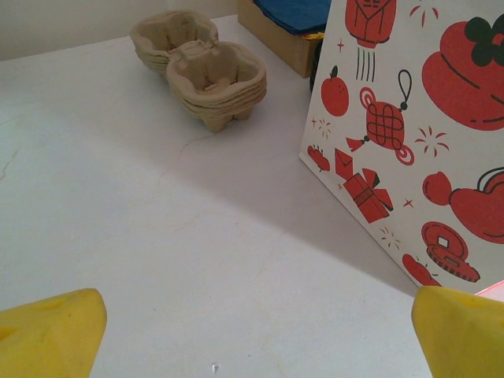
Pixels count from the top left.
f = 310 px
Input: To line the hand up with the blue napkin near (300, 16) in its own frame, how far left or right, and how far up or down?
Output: 63 millimeters right / 103 millimeters up
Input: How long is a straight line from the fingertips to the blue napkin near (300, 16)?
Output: roughly 443 millimeters
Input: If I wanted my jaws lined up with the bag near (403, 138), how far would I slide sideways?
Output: 104 millimeters right
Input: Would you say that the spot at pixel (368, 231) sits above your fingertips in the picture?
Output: yes
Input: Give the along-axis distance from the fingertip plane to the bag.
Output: roughly 143 millimeters
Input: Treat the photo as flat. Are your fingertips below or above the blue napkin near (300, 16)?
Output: below
